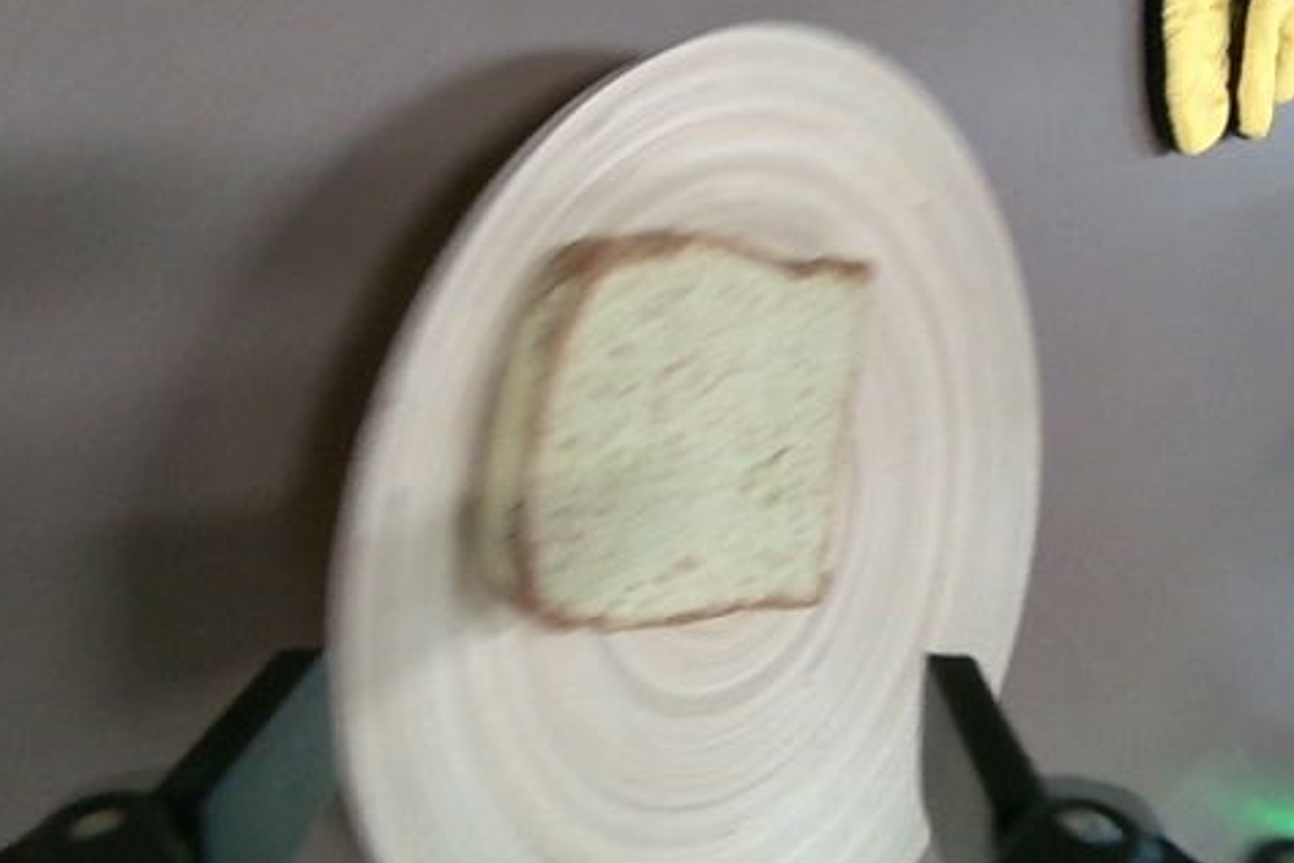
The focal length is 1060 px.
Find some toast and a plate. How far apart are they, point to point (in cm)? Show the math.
Toast: pixel (681, 435), depth ≈ 29.1 cm
Plate: pixel (904, 260), depth ≈ 38.5 cm
Gap across the image ≈ 9.6 cm
Depth gap = 38.5 - 29.1 = 9.4 cm
Straight-line distance = sqrt(gap across the image^2 + depth gap^2) = sqrt(9.6^2 + 9.4^2) = 13.4 cm
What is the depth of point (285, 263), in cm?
24.9
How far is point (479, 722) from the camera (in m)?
0.266
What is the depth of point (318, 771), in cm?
14.7
